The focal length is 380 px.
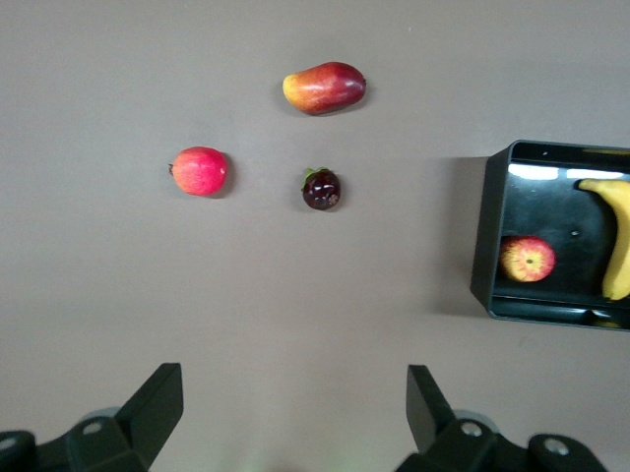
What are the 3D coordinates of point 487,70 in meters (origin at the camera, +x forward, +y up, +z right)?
(0.578, 0.260, 0.259)

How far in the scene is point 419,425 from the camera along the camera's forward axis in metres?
0.130

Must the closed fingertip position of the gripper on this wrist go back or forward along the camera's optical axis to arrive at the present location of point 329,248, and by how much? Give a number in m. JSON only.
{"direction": "forward", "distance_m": 0.458}

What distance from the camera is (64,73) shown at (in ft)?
2.018

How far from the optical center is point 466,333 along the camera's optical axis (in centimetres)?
62.5

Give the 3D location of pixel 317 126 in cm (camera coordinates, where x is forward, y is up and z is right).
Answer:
(60.1, 18.0, -0.1)

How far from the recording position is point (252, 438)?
668mm

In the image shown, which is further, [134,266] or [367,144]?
[134,266]

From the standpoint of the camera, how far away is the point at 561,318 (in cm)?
59.3

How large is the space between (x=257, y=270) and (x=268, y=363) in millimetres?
161

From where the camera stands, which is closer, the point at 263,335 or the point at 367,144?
the point at 367,144

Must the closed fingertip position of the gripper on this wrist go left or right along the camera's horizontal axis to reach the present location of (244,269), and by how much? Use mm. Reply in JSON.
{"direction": "left", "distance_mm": 112}

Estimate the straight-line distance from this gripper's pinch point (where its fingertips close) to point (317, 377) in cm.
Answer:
51.3

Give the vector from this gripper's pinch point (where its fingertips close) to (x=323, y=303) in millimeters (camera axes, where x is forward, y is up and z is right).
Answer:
(469, -42, 19)

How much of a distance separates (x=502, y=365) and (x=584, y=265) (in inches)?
8.14

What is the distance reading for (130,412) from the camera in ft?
0.379

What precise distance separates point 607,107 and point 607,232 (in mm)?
191

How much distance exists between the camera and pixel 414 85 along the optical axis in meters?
0.586

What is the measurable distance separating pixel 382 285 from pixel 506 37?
42.4 centimetres

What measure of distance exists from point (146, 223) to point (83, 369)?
29.0cm

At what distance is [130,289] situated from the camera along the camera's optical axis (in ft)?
2.133

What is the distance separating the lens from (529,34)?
22.40 inches

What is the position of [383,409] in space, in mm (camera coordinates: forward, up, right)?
(647, -289, 111)

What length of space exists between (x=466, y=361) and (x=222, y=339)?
16.13 inches

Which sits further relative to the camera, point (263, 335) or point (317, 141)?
point (263, 335)
